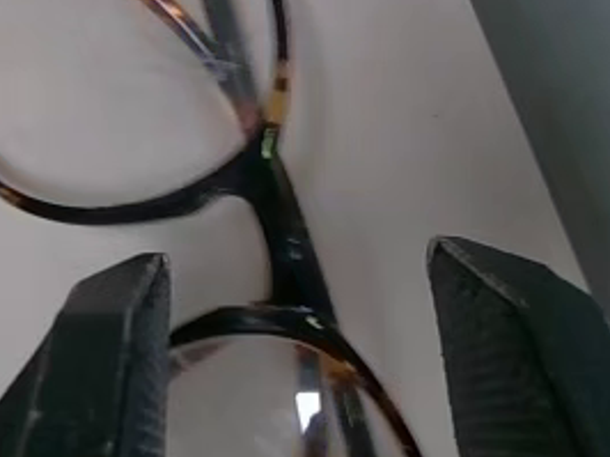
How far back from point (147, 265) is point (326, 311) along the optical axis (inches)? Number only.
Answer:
1.7
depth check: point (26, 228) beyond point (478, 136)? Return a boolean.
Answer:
False
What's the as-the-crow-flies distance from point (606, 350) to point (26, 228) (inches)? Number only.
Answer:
3.1
